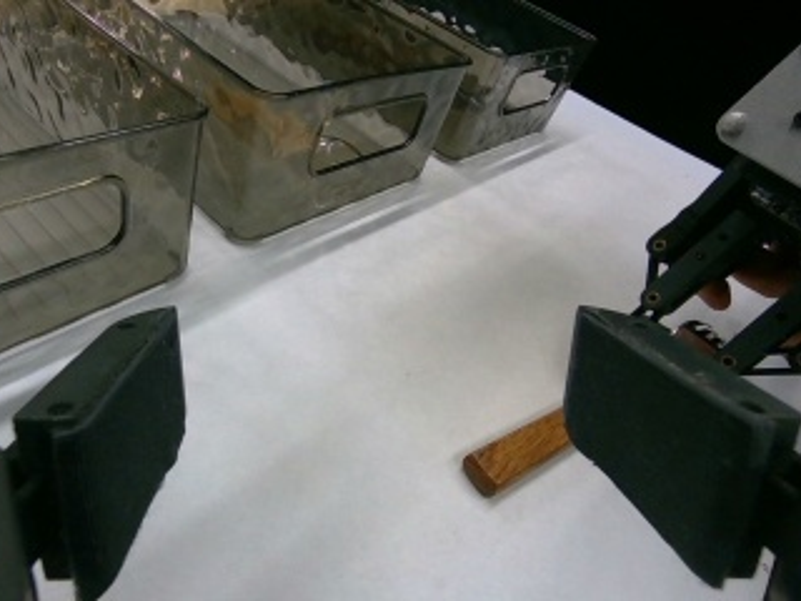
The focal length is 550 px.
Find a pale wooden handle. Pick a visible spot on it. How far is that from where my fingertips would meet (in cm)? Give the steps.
Where the fingertips would meet: pixel (378, 337), depth: about 11.4 cm
Pale wooden handle: pixel (511, 457), depth: about 19.8 cm
Forward = object depth - fingertip depth = 19.8 - 11.4 = 8.4 cm
Right of the fingertips: about 5.6 cm
Down from the fingertips: about 4.9 cm
Total distance = sqrt(forward^2 + right^2 + down^2) = sqrt(8.4^2 + 5.6^2 + 4.9^2) = 11.2 cm
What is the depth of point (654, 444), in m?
0.08
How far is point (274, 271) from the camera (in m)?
0.25
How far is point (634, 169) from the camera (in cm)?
45.2
